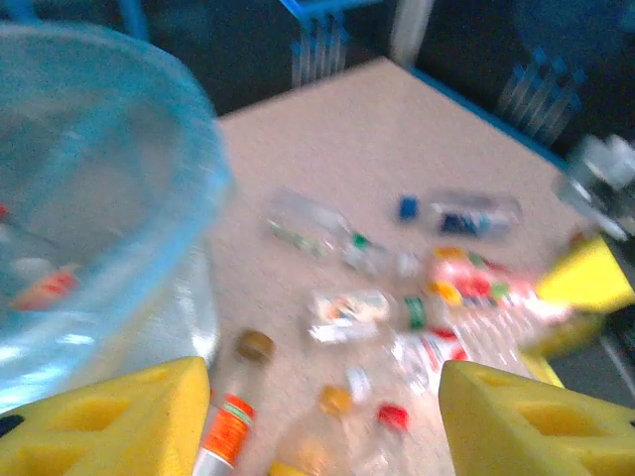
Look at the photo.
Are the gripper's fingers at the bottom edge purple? No, they're yellow.
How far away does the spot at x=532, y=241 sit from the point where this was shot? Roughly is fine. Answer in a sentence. The camera is 56 centimeters from the spot at x=532, y=241.
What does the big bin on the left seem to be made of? It seems to be made of clear, bluish plastic.
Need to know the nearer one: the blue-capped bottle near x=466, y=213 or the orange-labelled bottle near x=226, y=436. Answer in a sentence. The orange-labelled bottle is nearer.
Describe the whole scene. Several plastic bottles and some colourful packaging lie scattered on a pale surface, next to a large see-through container on the left. Yellow gripper fingers show at the bottom, and another yellow-tipped gripper reaches in from the right. The image is rather blurry, with a dark background at the top.
